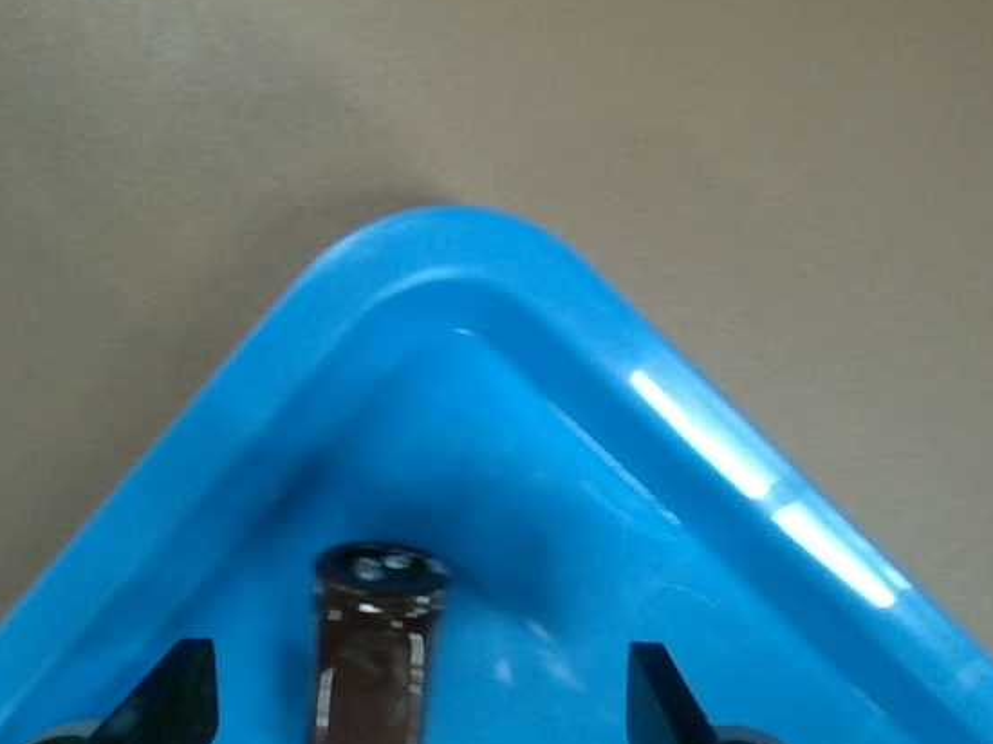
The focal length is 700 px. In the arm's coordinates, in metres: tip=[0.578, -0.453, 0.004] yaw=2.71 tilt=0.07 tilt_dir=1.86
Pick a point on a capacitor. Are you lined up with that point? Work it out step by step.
Capacitor: pixel (367, 688)
Spot straight below the gripper: (422, 680)
Gap right in the image: about -0.011 m
Gap up in the image: about 0.009 m
Image right, in the arm's axes = (cos(yaw), sin(yaw)) = (cos(2.71), sin(2.71)) = (-0.908, 0.418)
Image up, in the arm's axes = (-sin(yaw), cos(yaw)) = (-0.418, -0.908)
Move = gap right * image right + gap up * image up = -0.011 * (-0.908, 0.418) + 0.009 * (-0.418, -0.908) = (0.006, -0.013) m
New position = tip + move = (0.578, -0.453) + (0.006, -0.013) = (0.584, -0.466) m
Length of the move = sqrt(0.006^2 + (-0.013)^2) = 0.014 m
Lined up (within 0.02 m)? 0.014 < 0.02, so yes
